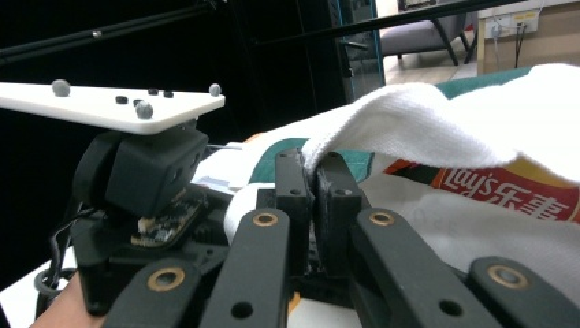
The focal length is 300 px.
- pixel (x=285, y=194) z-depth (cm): 8.2
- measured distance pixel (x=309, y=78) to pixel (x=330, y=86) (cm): 12.5
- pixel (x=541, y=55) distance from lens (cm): 118.4
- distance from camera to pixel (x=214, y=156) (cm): 70.5
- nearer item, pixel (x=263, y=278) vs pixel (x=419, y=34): pixel (x=263, y=278)
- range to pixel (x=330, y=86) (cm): 157.4
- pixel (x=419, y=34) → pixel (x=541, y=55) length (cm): 195.4
